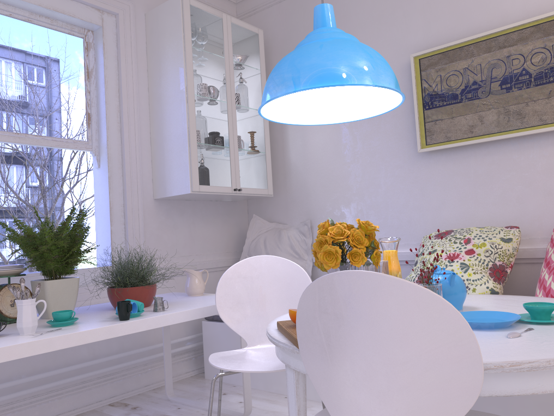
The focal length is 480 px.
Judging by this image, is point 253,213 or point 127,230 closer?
point 127,230

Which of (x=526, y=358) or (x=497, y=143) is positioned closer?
(x=526, y=358)

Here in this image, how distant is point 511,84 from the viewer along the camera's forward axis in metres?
2.70

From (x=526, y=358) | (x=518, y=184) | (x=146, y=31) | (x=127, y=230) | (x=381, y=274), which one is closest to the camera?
(x=381, y=274)

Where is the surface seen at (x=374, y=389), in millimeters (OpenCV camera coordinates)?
(200, 370, 987)

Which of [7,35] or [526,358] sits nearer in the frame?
[526,358]

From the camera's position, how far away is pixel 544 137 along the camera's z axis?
265 cm

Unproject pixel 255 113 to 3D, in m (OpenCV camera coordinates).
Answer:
(-0.16, -0.71, 3.62)

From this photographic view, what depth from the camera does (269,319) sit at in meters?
2.19

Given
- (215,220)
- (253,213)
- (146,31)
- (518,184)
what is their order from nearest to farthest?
(518,184) → (146,31) → (215,220) → (253,213)

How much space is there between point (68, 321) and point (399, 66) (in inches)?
98.0

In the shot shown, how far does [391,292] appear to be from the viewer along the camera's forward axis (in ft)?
3.15

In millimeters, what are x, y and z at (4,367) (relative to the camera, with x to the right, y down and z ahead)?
(-1414, 825, 2511)

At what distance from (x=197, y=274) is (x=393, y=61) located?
1.88 m

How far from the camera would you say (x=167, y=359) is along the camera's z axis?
2.90 metres

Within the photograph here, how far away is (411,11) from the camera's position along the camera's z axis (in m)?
3.14

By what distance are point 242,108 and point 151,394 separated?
2.02 metres

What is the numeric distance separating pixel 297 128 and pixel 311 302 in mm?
2741

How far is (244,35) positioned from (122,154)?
1279 millimetres

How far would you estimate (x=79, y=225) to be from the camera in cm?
226

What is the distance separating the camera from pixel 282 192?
3.81 m

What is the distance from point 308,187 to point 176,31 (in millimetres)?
1429

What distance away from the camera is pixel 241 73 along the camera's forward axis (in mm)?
3542
